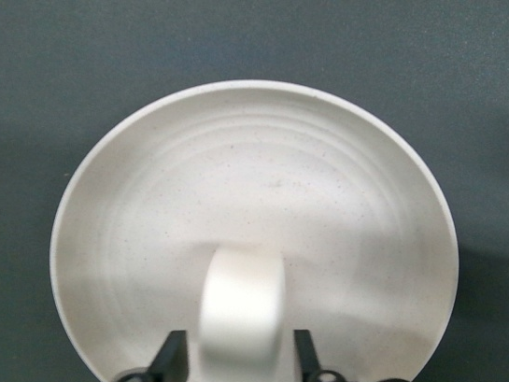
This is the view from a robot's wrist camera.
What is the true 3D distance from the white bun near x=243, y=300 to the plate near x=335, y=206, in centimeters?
6.5 cm

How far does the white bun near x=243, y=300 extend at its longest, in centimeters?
5.2 cm

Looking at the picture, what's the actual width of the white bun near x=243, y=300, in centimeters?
3.6 cm

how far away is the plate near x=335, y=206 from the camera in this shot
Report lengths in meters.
0.180 m

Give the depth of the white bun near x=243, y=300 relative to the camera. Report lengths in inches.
6.2 in

